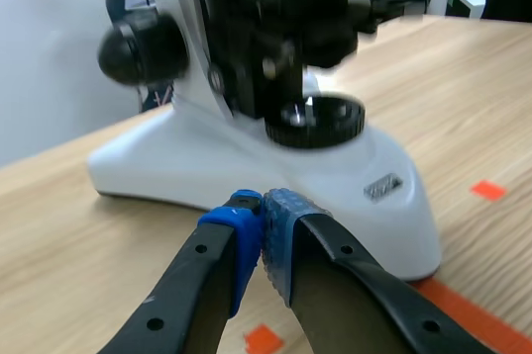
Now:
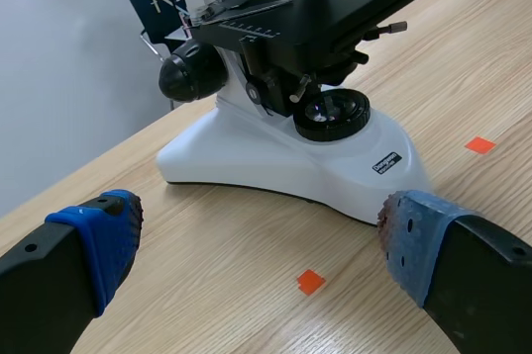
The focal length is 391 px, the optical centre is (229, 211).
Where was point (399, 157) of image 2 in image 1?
[399, 182]
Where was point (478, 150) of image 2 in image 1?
[487, 195]
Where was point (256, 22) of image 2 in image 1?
out of view
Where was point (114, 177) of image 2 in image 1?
[36, 182]
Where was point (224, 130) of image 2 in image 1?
[176, 132]
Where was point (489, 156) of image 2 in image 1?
[501, 204]
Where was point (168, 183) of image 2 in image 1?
[100, 194]
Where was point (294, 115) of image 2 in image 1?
[266, 117]
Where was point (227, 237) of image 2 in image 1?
[159, 269]
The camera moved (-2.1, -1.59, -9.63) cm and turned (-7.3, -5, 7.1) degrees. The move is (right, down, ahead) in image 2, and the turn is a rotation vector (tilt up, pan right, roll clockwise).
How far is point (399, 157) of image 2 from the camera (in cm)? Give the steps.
Match in image 1: (399, 182)
Lens distortion: small
With the camera's turn undone = (399, 182) rotated by (7.3, 5, -7.1) degrees = (437, 104)
Shift in y = 104 - 157 = -53 px
Pixels from centre = 104 - 211 = -107 px
Depth = (focal length * move down - pixels from centre * move ahead) / shift = (391 * (-1.59) - (-107) * (-9.63)) / (-53) = (-621.69 - 1030.41) / (-53) = -1652.1 / (-53) = 31.2 cm
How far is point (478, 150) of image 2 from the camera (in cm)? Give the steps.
Match in image 1: (487, 195)
Lens distortion: small
With the camera's turn undone = (487, 195) rotated by (7.3, 5, -7.1) degrees = (537, 105)
Shift in x = 537 - 478 = 59 px
Pixels from centre = 537 - 229 = 308 px
Depth = (focal length * move right - pixels from centre * move ahead) / shift = (391 * (-2.1) - 308 * (-9.63)) / 59 = (-821.1 - (-2966.04)) / 59 = 2144.94 / 59 = 36.4 cm
